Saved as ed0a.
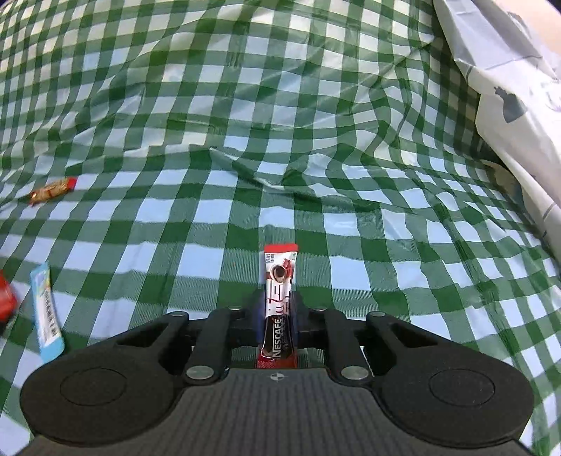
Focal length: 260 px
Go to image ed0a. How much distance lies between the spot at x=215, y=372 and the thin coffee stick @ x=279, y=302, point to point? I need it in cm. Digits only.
6.9
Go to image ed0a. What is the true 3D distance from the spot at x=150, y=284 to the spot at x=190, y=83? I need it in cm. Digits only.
30.1
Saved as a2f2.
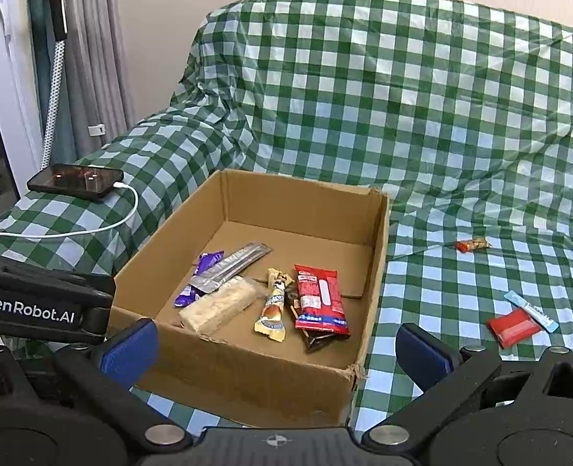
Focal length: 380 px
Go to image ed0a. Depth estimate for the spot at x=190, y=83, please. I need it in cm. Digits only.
32.2
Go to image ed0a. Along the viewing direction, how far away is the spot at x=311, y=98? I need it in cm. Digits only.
34.5
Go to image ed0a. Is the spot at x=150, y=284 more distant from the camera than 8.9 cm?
Yes.
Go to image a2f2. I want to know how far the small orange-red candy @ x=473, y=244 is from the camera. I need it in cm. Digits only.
63.2
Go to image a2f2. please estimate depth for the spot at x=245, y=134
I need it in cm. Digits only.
83.1
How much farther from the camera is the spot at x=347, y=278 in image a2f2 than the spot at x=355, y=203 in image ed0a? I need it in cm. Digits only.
29.6
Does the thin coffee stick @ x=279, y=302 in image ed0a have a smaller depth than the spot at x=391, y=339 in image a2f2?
Yes.
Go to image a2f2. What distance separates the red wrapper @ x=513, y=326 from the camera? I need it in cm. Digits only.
46.7
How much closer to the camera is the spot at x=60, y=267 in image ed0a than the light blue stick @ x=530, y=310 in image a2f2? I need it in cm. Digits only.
32.9
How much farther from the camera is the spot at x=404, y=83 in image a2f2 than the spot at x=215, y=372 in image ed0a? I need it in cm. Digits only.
67.5
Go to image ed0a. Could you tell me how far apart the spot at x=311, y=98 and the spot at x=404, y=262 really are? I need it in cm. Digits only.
26.9
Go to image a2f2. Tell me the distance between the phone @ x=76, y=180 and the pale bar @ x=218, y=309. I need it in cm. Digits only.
29.6
